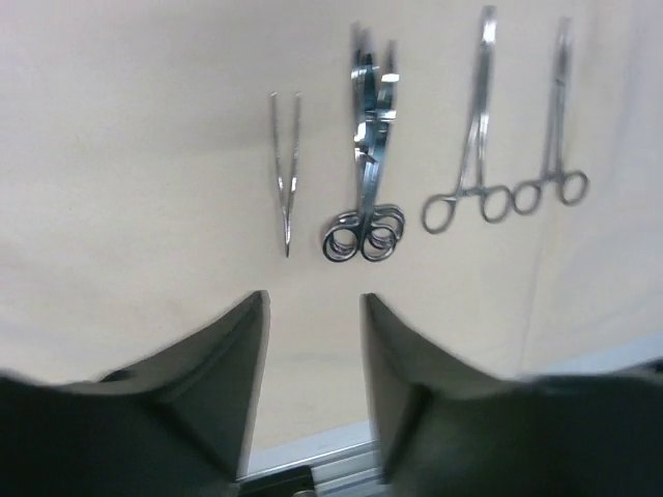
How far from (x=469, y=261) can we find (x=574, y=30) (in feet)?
0.533

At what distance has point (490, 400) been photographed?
0.125 ft

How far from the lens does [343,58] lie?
22.2cm

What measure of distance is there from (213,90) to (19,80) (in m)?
0.089

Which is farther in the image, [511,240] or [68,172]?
[511,240]

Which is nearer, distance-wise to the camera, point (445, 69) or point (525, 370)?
point (445, 69)

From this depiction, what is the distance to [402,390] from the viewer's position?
2.63 inches

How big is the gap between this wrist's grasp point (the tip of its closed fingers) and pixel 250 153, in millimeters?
120

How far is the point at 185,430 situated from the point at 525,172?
288mm

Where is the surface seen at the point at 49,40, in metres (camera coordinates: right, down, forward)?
(-0.130, -0.099, 0.187)

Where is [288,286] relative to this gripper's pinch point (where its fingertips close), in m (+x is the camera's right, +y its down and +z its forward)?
(-0.023, 0.006, 0.133)

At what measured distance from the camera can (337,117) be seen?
236 mm

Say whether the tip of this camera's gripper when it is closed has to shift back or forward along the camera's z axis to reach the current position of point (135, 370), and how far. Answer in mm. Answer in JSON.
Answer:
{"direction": "back", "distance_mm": 70}

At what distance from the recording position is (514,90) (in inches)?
10.05

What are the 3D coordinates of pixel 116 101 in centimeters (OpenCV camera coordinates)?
(-10.8, -7.7, 20.5)

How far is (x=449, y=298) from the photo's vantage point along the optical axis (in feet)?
1.065

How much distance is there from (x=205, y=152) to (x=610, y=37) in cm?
26.1

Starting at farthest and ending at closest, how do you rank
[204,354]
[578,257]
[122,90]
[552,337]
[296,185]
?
1. [552,337]
2. [578,257]
3. [296,185]
4. [122,90]
5. [204,354]

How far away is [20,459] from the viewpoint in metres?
0.035

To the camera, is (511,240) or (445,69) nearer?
(445,69)

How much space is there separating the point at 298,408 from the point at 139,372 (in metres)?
0.287

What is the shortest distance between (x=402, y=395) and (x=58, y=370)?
28.4 cm

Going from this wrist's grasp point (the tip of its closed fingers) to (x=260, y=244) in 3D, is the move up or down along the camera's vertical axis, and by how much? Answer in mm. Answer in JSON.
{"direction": "up", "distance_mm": 22}

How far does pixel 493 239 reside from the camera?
0.307 metres

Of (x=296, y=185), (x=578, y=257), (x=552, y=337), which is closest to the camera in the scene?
(x=296, y=185)

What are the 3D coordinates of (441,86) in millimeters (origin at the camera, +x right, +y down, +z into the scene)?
(67, -100, 243)

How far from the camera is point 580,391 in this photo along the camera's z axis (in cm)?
3.2
